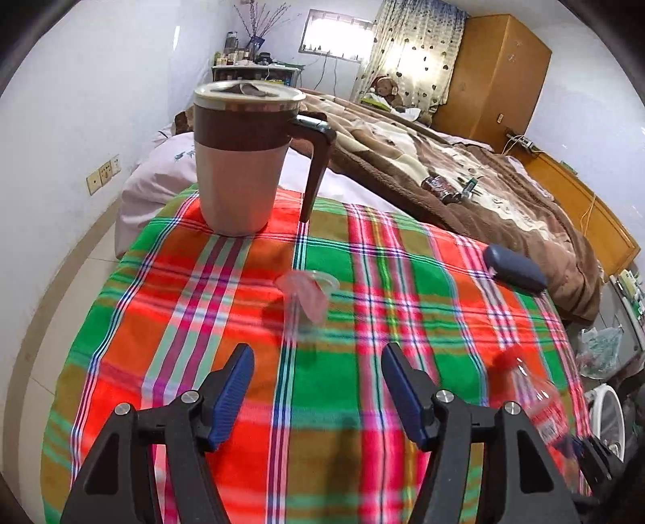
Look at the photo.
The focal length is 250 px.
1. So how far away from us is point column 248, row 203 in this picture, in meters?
0.195 meters, roughly.
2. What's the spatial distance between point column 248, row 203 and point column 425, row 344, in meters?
Roughly 0.186 meters.
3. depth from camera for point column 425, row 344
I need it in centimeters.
18.4 centimeters from the camera.
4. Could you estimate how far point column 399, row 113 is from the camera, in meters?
The camera is 1.743 meters from point column 399, row 113.
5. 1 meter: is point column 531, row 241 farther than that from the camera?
No.
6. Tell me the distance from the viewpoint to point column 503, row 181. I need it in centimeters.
That's 102.6 centimeters.
